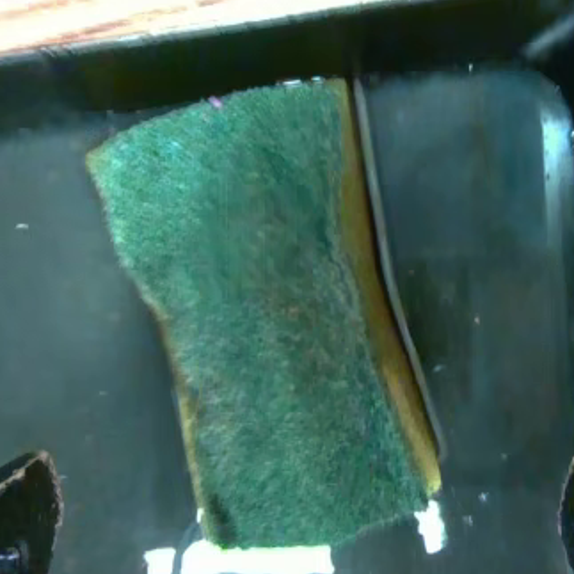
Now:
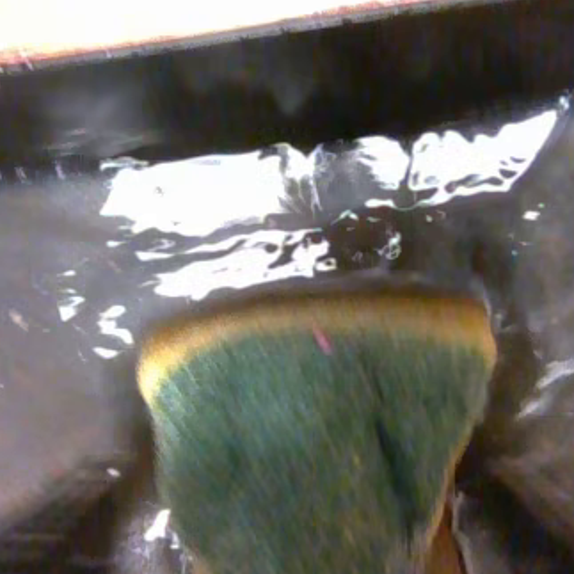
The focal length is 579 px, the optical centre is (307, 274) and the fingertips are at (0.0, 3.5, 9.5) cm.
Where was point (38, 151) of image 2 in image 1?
[33, 111]
